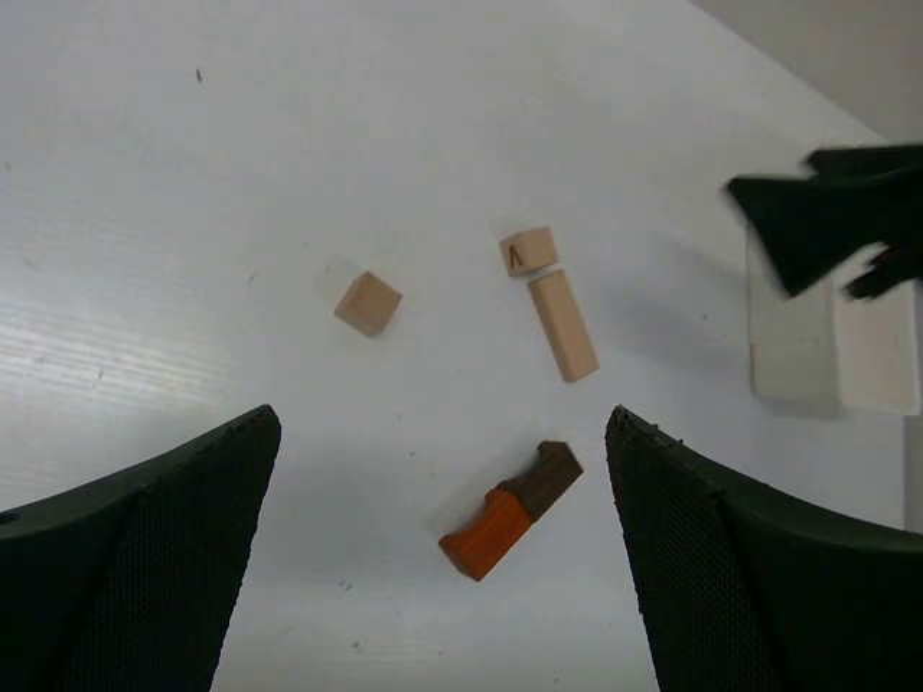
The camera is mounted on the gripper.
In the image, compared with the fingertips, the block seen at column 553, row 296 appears higher.
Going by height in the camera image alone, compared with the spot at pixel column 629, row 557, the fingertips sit higher.
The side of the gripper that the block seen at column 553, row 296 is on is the right.
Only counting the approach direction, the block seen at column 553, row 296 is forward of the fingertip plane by 0.25 m.
